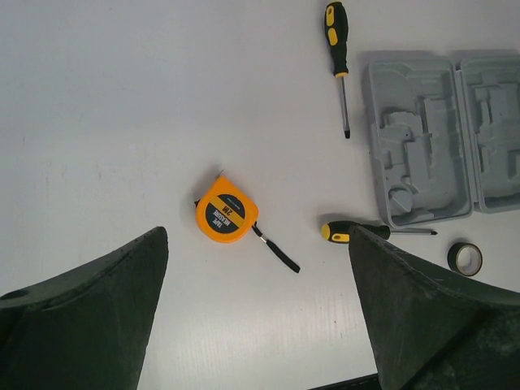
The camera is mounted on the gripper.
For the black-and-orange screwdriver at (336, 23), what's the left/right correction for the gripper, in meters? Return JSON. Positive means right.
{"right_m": 0.089}
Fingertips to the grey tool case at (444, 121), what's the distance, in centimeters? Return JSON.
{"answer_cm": 36.0}
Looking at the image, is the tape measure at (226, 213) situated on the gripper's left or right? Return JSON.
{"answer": "left"}
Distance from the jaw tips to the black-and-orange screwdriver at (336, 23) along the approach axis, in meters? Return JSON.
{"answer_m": 0.299}
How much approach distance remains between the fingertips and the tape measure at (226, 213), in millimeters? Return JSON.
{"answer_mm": 113}
